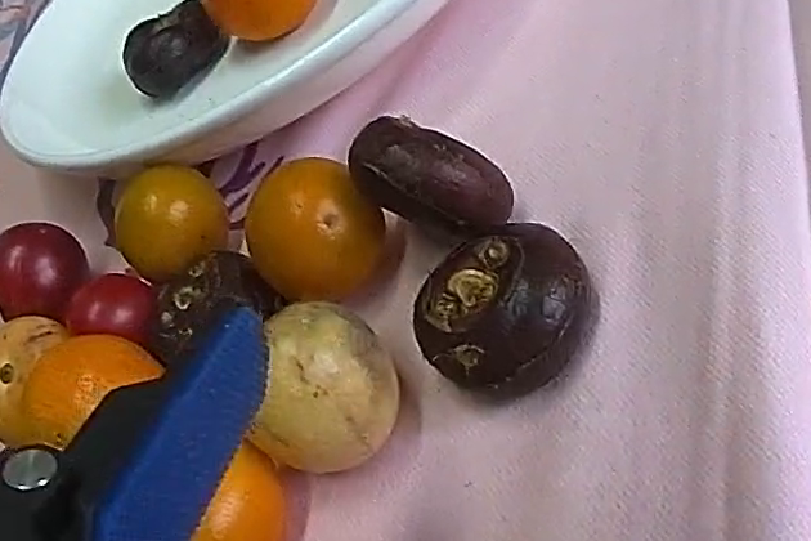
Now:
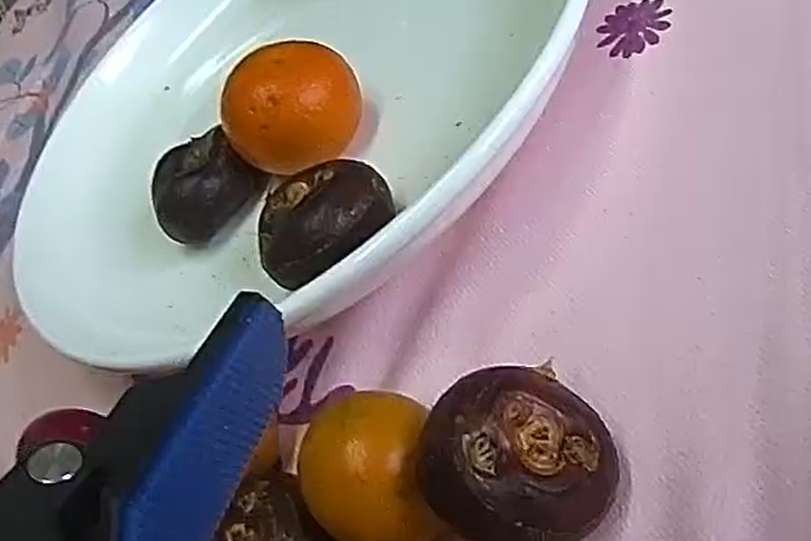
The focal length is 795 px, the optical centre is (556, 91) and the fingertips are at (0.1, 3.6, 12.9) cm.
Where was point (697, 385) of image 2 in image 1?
[587, 173]
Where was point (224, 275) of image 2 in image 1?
[190, 112]
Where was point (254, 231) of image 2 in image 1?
[217, 78]
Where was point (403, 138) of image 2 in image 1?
[355, 3]
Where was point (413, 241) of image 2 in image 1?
[351, 55]
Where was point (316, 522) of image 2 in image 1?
[256, 272]
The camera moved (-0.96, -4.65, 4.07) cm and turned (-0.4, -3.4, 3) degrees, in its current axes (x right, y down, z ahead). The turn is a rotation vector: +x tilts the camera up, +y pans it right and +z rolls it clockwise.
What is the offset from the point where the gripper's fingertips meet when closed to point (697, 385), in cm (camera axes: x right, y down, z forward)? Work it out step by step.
In image 1: (587, 173)
Lens distortion: too large to triangulate
Depth ≈ 16.6 cm
Right of the camera ≈ 3.1 cm
Down from the camera ≈ 6.5 cm
Offset = (right, down, depth) - fingertips = (3.1, 6.5, 16.6) - (0.1, 3.6, 12.9) = (3.0, 2.9, 3.7) cm
Would the fingertips close on that exact spot? no
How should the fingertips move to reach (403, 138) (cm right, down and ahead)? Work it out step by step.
In image 1: (355, 3)
Lens distortion: small
With the camera's turn undone = (355, 3) rotated by (0.4, 3.4, -3) degrees = (400, 8)
Disparity in y = 8 - 138 = -130 px
Pixels from centre = 8 - 91 = -83 px
Depth = (focal length × move down - pixels from centre × move ahead) / disparity = (795 × (-4.65) - (-83) × 4.07) / (-130) = (-3696.75 - (-337.81)) / (-130) = -3358.94 / (-130) = 25.8 cm
Right of the camera = (x - centre x) × depth / focal length = (403 - 556) × 25.8 / 795 = -5.0 cm
Down from the camera = (y - centre y) × depth / focal length = (138 - 91) × 25.8 / 795 = 1.5 cm
Offset = (right, down, depth) - fingertips = (-5.0, 1.5, 25.8) - (0.1, 3.6, 12.9) = (-5.1, -2.1, 12.9) cm
Would the fingertips close on that exact spot? no
